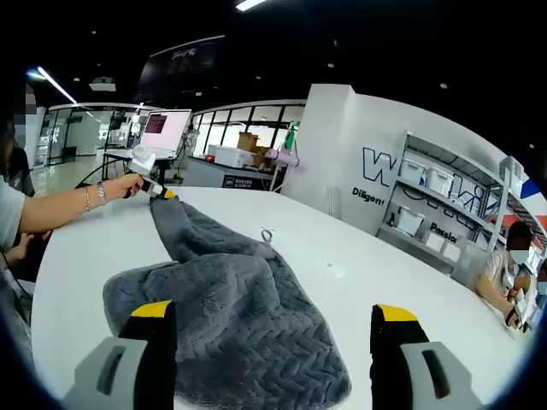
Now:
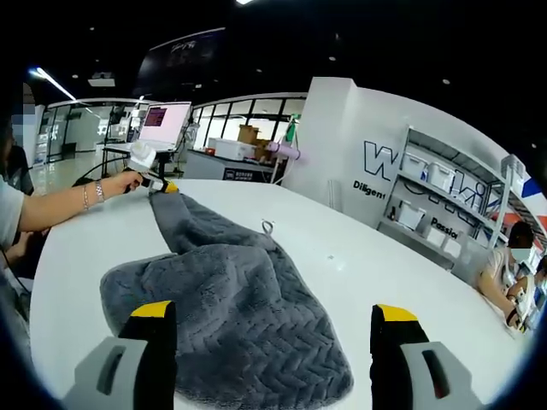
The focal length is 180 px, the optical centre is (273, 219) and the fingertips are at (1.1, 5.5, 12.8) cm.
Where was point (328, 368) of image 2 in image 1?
[326, 373]
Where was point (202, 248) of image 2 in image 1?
[204, 258]
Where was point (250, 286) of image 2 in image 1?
[250, 294]
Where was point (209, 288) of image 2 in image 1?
[211, 296]
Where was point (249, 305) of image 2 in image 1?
[249, 312]
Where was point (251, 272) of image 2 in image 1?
[251, 280]
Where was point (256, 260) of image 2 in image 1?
[256, 268]
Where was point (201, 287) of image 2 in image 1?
[202, 295]
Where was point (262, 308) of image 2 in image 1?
[262, 315]
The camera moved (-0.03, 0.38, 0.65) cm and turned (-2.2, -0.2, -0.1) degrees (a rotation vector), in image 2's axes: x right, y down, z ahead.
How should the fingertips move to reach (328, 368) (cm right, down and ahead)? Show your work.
Match in image 1: (326, 373)
Lens distortion: too large to triangulate
Depth by eye ≈ 14.1 cm
Right of the camera ≈ 6.0 cm
Down from the camera ≈ 16.6 cm
From the fingertips = (right, down, depth) − fingertips = (6.0, 16.6, 14.1) − (1.1, 5.5, 12.8) = (4.9, 11.1, 1.3) cm
Would the fingertips close on that exact spot? no
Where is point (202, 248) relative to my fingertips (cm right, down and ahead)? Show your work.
Match in image 1: (204, 258)
Lens distortion: small
Without the rotation = (204, 258) rotated by (2.2, 0.2, 0.1) degrees = (205, 251)
Disparity in x = 205 − 202 = 3 px, too small to triangulate
Depth by eye ≈ 19.8 cm
Right of the camera ≈ -8.3 cm
Down from the camera ≈ 3.5 cm
From the fingertips = (right, down, depth) − fingertips = (-8.3, 3.5, 19.8) − (1.1, 5.5, 12.8) = (-9.4, -2.0, 7.0) cm
Would the fingertips close on that exact spot? no
